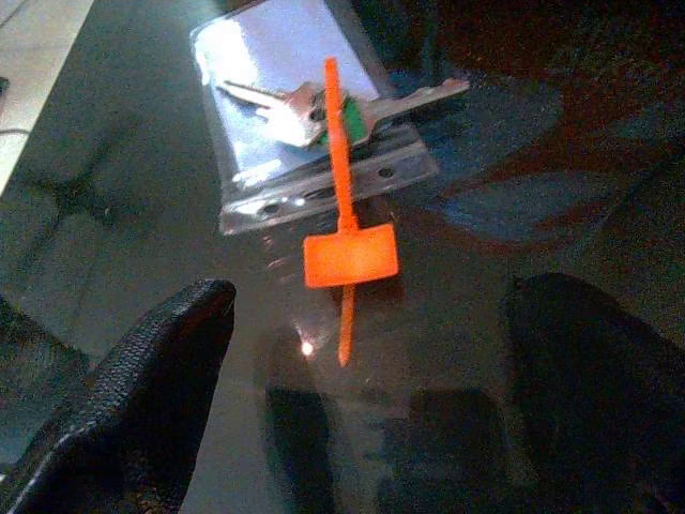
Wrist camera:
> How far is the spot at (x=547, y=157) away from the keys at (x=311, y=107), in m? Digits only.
0.075
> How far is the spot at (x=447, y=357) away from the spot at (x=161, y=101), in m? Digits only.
0.161
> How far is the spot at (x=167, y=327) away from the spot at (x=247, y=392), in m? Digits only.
0.054
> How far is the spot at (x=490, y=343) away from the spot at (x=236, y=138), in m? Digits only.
0.111
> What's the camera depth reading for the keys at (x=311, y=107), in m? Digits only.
0.141
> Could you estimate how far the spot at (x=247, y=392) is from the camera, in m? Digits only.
0.120
